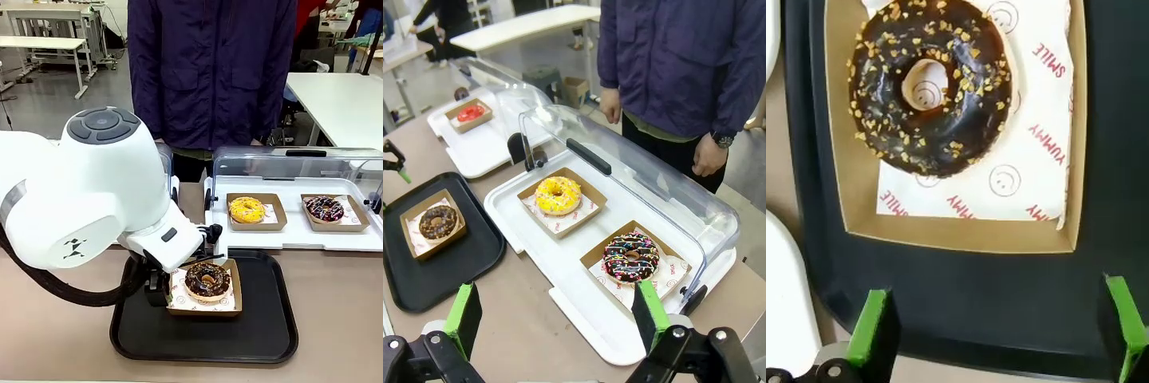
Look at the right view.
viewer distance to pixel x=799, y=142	257 millimeters
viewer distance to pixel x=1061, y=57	198 millimeters
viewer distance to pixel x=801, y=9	238 millimeters
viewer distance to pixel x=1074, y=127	203 millimeters
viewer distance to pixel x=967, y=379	279 millimeters
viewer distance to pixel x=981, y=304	258 millimeters
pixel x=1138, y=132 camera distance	201 millimeters
